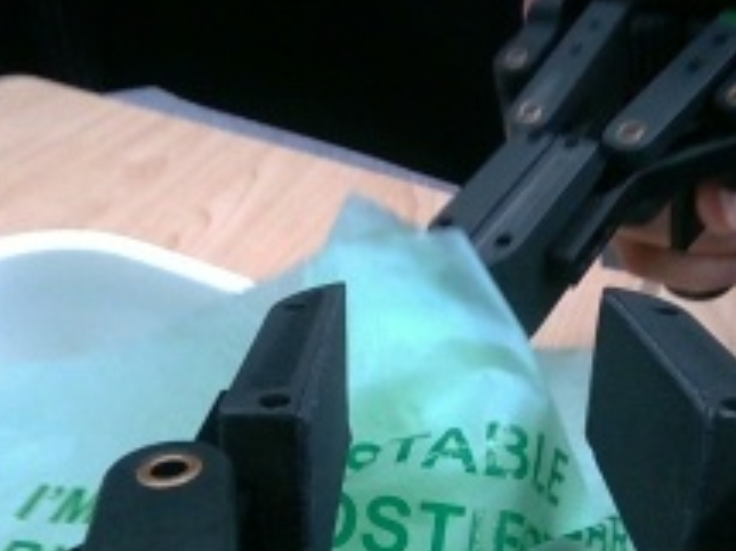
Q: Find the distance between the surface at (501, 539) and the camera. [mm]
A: Around 122 mm
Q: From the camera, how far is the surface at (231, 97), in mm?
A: Around 1438 mm
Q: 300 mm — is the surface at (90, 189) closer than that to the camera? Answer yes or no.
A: No
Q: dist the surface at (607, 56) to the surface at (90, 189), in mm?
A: Around 394 mm
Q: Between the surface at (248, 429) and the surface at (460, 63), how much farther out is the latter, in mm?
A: Around 1170 mm
